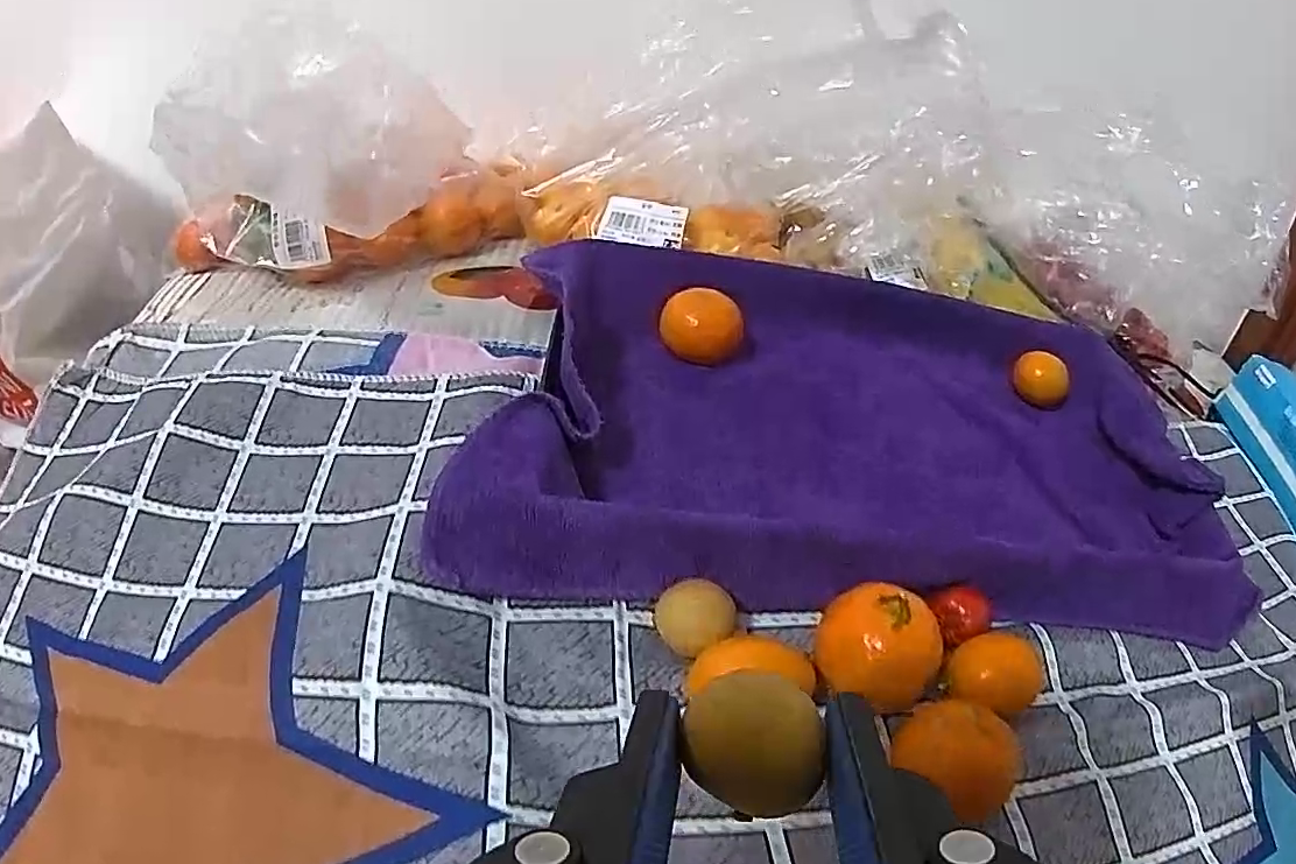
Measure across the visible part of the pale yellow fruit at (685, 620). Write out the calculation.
True size ≈ 2.6 cm
Edge pixels: (659, 636), (728, 595)
Size in pixels = √((728 - 659)² + (636 - 595)²) = 80 px
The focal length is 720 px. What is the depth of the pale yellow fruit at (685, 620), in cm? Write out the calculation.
Depth = focal length · true size / size in pixels = 720 · 2.6 / 80 = 23.4 cm
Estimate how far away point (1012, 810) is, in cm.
22.1
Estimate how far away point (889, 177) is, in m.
0.423
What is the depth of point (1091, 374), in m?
0.410
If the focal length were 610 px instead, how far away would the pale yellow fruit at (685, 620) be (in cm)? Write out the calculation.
Depth = focal length · true size / size in pixels = 610 · 2.6 / 80 = 19.8 cm
